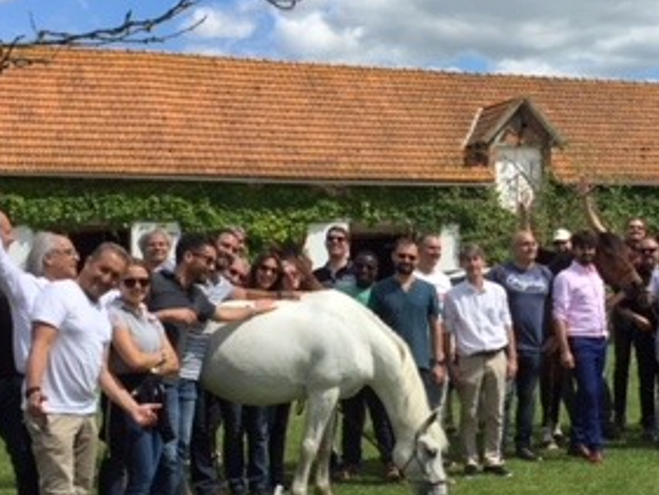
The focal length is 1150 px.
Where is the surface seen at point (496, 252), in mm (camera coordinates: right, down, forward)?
(3352, 89, 23085)

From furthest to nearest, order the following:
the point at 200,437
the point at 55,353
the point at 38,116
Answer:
1. the point at 38,116
2. the point at 200,437
3. the point at 55,353

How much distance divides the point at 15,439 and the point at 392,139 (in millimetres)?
18410

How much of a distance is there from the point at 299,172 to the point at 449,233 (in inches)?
133

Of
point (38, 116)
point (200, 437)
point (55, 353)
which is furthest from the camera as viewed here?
point (38, 116)

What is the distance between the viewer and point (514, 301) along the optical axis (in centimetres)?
916

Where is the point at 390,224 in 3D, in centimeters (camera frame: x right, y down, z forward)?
(126, -48, 2368)

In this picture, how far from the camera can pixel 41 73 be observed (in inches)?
931

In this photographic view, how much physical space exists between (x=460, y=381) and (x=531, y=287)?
1043 millimetres

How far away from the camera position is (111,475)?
6.58 metres

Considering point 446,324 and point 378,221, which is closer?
point 446,324

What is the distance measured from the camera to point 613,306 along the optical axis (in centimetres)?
990

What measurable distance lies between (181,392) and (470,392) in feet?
7.95

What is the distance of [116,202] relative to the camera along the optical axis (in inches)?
875

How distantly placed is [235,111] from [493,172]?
5447 mm

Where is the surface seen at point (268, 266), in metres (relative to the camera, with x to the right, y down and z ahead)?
(-0.43, 0.14, 8.50)

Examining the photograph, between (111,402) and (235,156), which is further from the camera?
(235,156)

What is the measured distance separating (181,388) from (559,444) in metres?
3.91

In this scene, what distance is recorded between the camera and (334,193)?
23320 mm

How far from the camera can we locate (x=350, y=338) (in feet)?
25.5

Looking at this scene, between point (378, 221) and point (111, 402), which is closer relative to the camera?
point (111, 402)

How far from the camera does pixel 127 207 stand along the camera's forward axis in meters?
22.2

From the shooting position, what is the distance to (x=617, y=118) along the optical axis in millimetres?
26462
